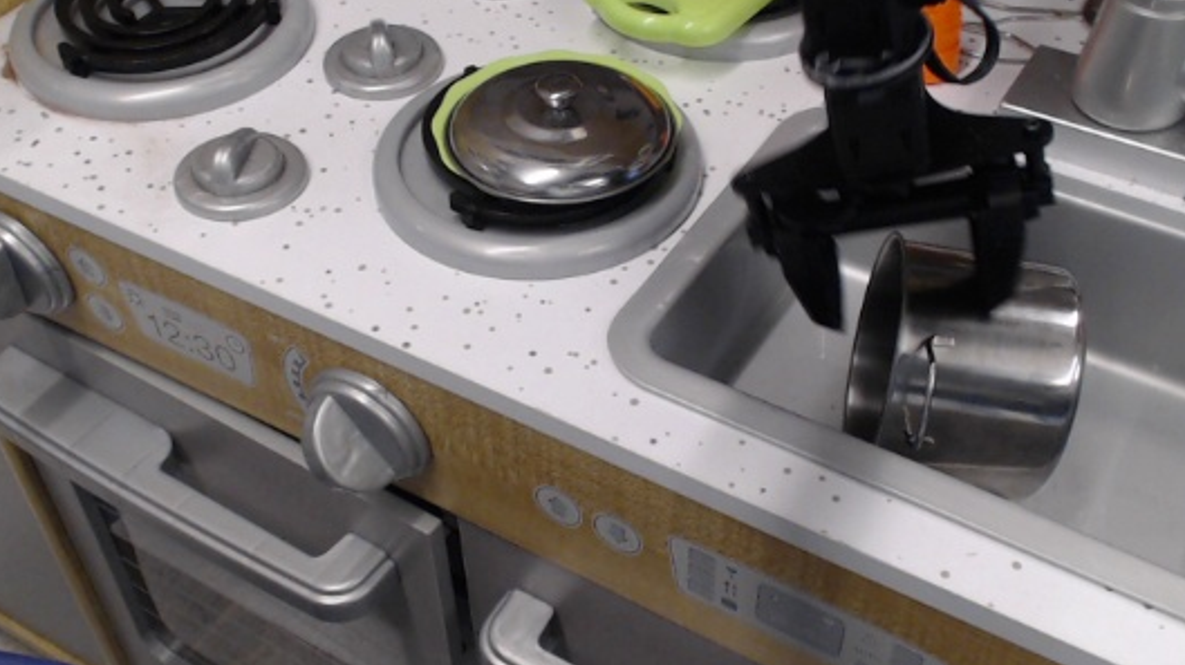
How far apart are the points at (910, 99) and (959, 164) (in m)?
0.034
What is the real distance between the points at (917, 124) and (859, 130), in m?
0.018
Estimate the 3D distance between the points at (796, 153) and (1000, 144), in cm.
6.7
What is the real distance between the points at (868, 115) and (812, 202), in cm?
5.3
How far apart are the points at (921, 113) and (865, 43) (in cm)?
3.4
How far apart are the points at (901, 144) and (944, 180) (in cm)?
3.6
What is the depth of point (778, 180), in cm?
45.6
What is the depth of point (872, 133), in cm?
43.0
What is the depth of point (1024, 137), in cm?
43.9
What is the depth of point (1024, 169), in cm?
44.9
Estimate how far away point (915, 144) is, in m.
0.432
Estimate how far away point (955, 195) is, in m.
0.456
